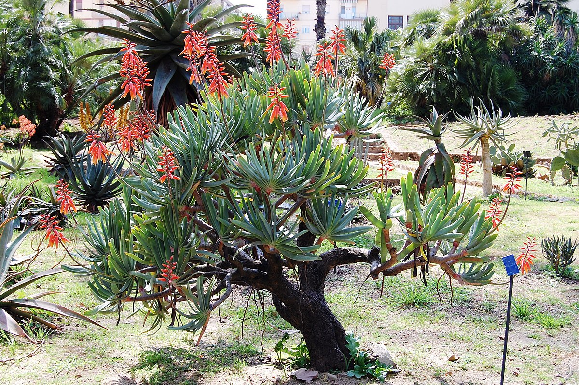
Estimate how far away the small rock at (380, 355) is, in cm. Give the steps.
Opposite edges: (371, 342), (392, 366)
Actual span ≈ 21.9 cm
Span in the image = sqrt((392 - 371)^2 + (366 - 342)^2) = 32 px
Focal length ≈ 510 px
Distance = focal length * actual span / span in the image = 510 * 21.9 / 32 = 349.0 cm
